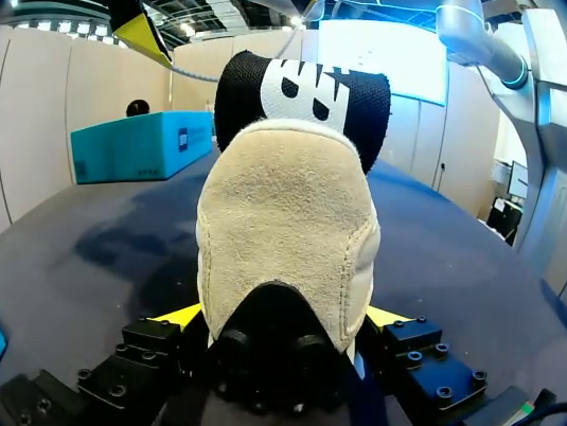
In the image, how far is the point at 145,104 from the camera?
1368mm

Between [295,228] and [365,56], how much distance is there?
187.5cm

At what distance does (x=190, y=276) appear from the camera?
0.562 feet

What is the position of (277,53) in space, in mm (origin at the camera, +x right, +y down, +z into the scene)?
(-67, -1662, 1903)

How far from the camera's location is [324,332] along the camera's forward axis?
60 mm

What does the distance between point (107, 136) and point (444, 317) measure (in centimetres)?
61.0

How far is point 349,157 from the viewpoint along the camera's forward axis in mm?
61

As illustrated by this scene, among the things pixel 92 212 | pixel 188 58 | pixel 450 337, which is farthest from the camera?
pixel 188 58

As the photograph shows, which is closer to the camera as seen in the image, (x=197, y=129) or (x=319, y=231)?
(x=319, y=231)

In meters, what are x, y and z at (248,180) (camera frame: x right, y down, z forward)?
(-0.010, -0.009, 0.062)

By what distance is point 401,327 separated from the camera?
0.207 ft

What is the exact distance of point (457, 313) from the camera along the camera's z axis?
0.135 meters

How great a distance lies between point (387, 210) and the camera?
0.333 metres

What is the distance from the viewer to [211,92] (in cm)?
224.3

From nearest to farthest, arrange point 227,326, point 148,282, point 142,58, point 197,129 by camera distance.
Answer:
point 227,326 → point 148,282 → point 197,129 → point 142,58

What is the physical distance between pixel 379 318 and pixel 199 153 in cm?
63.7

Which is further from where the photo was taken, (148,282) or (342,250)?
(148,282)

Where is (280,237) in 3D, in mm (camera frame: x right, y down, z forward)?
(-1, 7, 62)

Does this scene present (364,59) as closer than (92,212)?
No

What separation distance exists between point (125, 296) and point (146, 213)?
0.163 meters

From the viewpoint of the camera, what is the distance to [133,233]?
0.725 ft

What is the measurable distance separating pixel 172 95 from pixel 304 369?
3.114m

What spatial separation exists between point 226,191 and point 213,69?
2.761m
